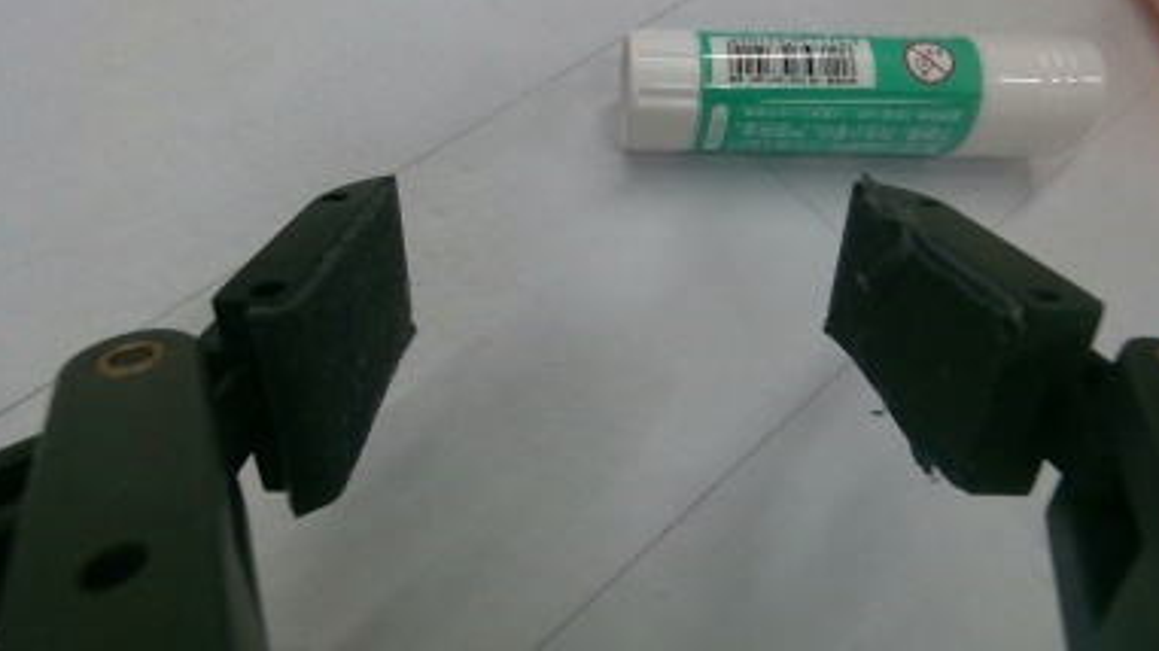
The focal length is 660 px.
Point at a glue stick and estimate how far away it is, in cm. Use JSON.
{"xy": [728, 92], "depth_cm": 13.1}
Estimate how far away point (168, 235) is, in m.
0.139
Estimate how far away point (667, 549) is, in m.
0.116
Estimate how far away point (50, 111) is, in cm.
15.0
